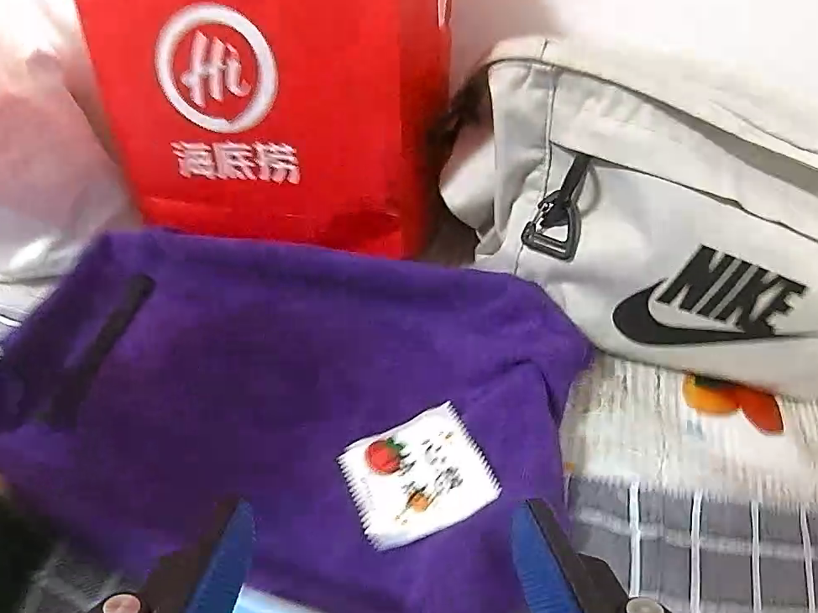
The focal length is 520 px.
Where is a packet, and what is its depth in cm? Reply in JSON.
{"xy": [420, 476], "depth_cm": 24.8}
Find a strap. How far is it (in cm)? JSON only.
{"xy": [106, 351], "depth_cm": 32.1}
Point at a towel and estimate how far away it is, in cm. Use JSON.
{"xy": [271, 374], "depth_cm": 30.5}
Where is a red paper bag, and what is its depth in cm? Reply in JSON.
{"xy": [271, 89], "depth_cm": 26.0}
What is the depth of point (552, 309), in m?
0.285
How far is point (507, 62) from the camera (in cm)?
24.3
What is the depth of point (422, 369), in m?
0.298
